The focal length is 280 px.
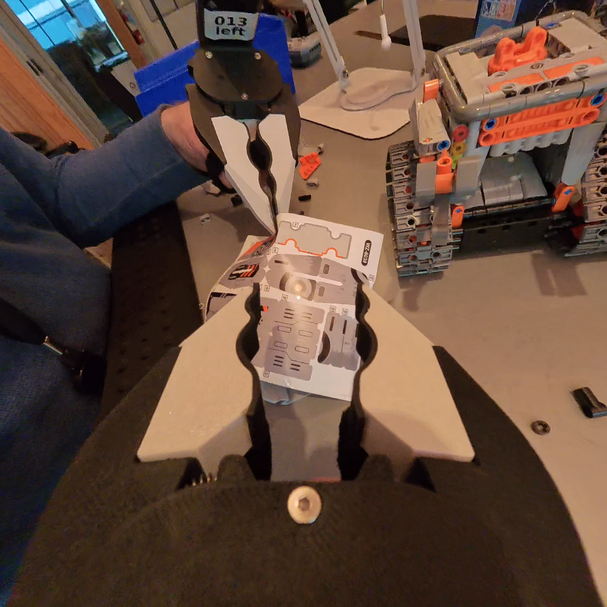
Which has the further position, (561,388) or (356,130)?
(356,130)

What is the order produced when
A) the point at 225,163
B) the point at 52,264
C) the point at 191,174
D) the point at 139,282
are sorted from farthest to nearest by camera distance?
the point at 191,174 → the point at 139,282 → the point at 52,264 → the point at 225,163

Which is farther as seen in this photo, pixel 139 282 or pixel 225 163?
pixel 139 282

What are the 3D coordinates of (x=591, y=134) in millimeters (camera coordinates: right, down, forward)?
(164, -96, 159)

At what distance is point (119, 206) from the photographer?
358mm

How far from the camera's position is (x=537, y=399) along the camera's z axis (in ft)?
0.54

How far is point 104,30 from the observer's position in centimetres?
436.6

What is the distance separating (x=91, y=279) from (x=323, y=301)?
0.26 metres

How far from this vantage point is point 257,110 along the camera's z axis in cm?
24.6

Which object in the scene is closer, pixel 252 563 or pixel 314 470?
pixel 252 563

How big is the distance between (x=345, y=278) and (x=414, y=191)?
0.08 meters

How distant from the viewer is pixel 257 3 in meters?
0.21

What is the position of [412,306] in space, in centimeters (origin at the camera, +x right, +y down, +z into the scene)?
(8.8, 0.3, 22.5)

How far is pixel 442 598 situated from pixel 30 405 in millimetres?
280

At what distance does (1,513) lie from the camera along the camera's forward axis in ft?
0.65

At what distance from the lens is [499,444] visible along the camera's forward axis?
0.06 metres

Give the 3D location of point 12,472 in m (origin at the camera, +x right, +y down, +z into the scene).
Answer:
(-0.207, 0.121, 0.198)

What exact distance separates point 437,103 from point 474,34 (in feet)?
0.93

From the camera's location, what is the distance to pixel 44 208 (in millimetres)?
333

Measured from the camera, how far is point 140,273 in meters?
0.33

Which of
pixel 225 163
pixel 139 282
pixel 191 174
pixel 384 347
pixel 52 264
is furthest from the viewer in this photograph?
pixel 191 174

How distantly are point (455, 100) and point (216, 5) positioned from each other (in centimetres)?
17.7
